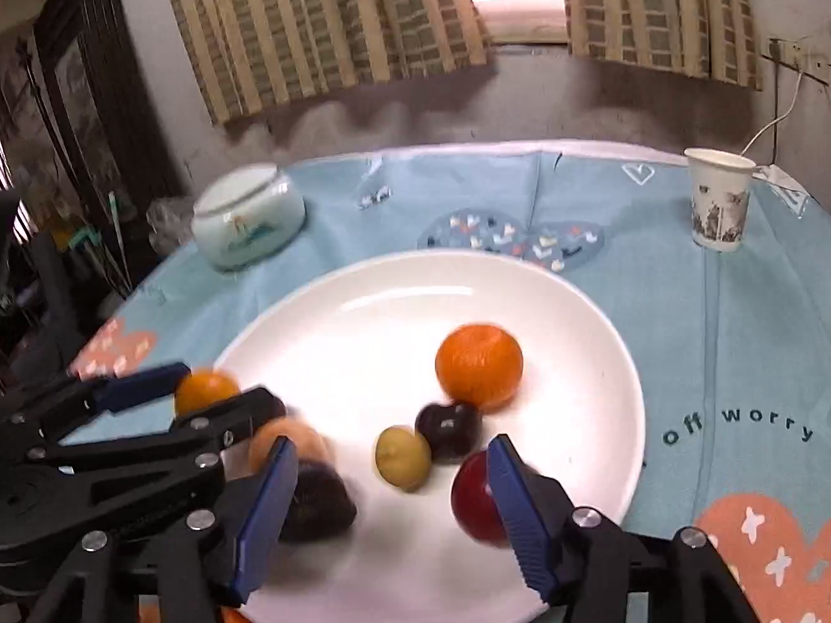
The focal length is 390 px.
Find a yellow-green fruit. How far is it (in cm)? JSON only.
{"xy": [403, 458], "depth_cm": 16.8}
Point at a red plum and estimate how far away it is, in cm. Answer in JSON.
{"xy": [475, 497], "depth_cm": 13.9}
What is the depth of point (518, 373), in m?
0.18
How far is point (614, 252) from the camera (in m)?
0.28
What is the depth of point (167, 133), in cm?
118.8
